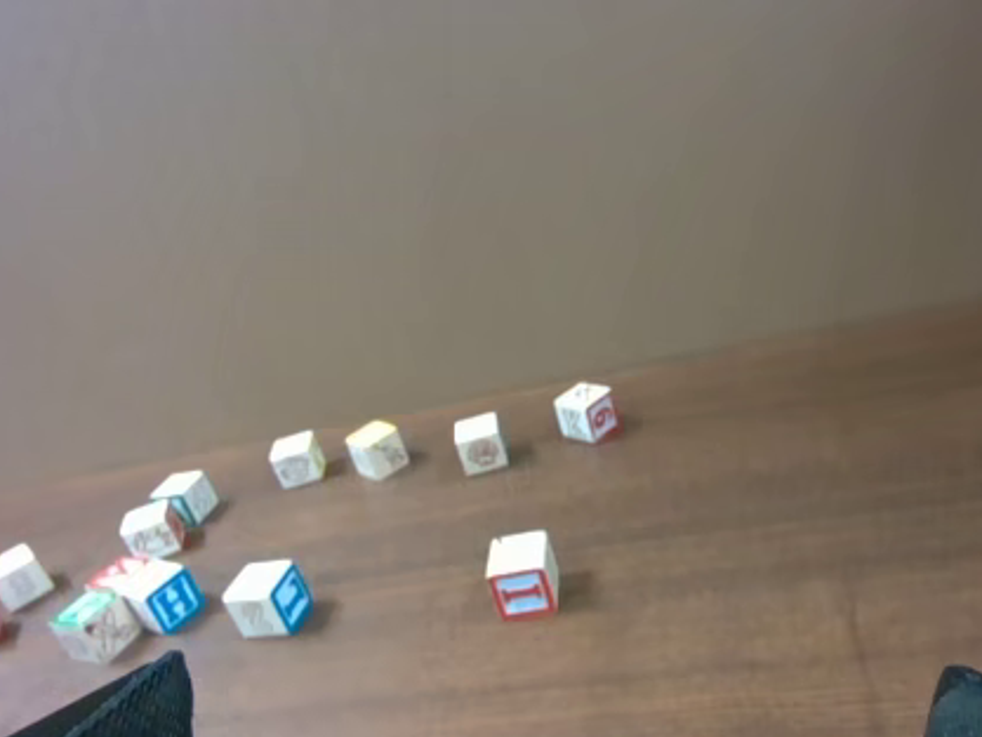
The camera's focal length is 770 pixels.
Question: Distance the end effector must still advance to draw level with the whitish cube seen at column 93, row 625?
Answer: 270 millimeters

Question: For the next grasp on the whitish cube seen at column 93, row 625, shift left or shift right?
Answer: left

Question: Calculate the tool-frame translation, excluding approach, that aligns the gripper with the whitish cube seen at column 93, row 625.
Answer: 267 millimeters left; 213 millimeters down

